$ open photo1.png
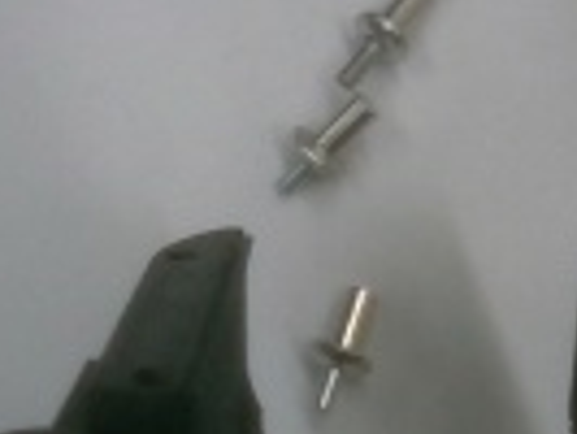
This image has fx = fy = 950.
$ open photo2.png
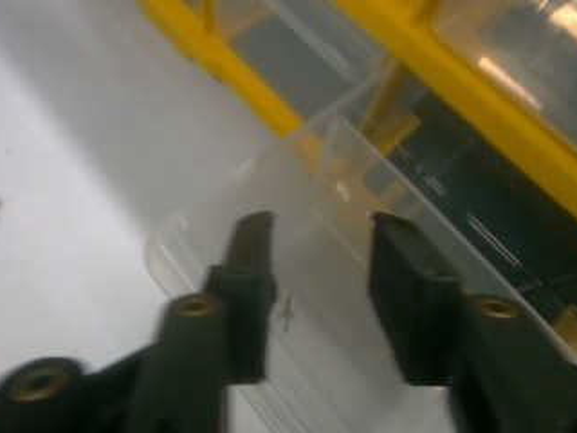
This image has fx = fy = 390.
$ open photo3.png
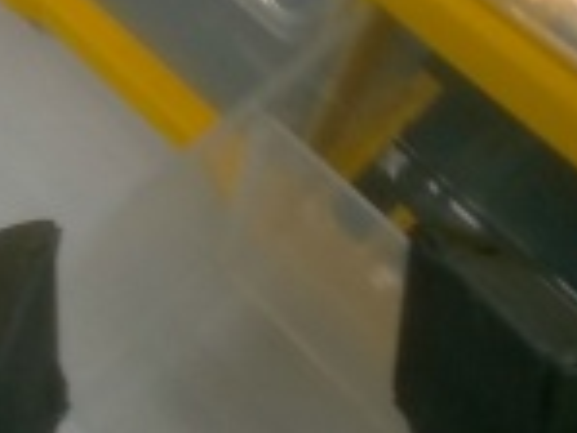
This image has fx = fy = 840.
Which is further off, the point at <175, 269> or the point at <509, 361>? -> the point at <175, 269>
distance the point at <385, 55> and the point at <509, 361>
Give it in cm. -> 11.9 centimeters
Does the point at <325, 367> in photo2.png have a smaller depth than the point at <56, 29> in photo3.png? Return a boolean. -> true
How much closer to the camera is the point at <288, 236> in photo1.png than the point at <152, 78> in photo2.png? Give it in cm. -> 12.0 centimeters
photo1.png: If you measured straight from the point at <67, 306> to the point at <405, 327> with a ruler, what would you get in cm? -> 4.7 centimeters
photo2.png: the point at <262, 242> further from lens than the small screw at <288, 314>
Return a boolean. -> false
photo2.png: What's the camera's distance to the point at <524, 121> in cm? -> 11.9 centimeters
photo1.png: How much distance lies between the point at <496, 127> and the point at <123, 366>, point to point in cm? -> 7.7 centimeters
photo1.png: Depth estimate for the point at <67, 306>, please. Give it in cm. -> 13.2 centimeters
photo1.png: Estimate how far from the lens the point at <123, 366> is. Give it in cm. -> 7.5 centimeters
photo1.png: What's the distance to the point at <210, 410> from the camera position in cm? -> 7.9 centimeters
